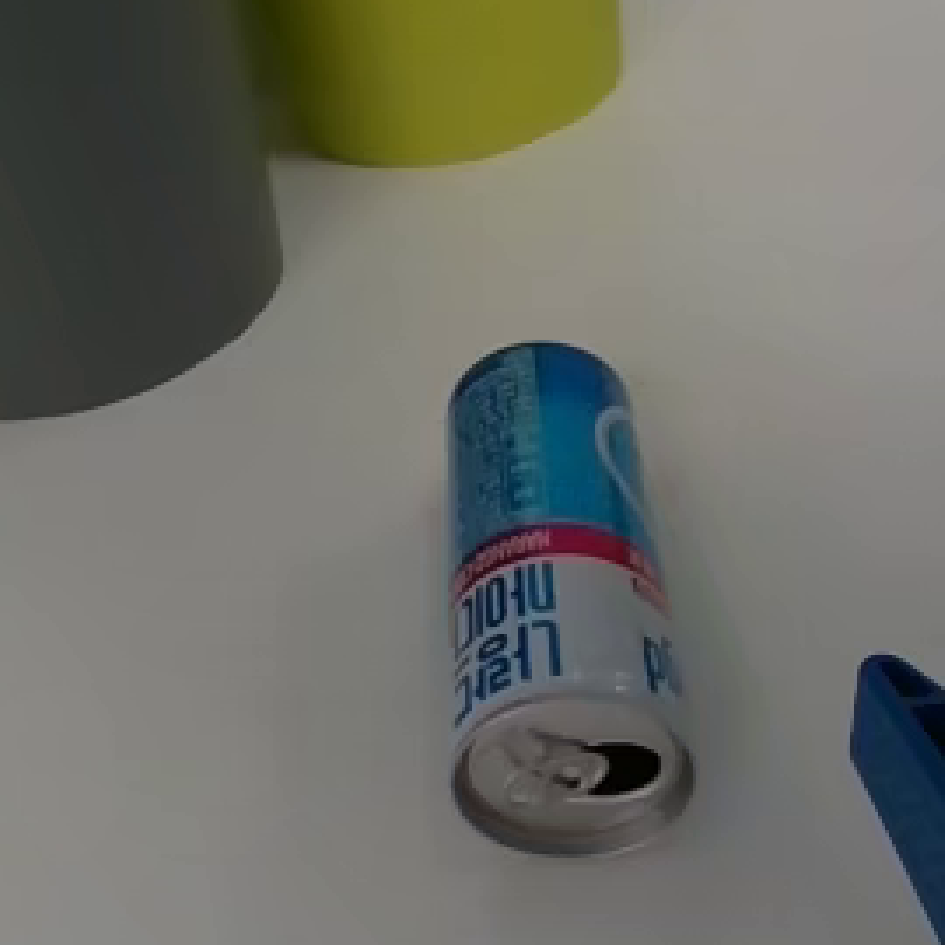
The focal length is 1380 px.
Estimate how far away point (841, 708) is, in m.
0.314
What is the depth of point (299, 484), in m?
0.439
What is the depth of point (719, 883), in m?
0.284
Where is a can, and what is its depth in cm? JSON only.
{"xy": [565, 680], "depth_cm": 28.1}
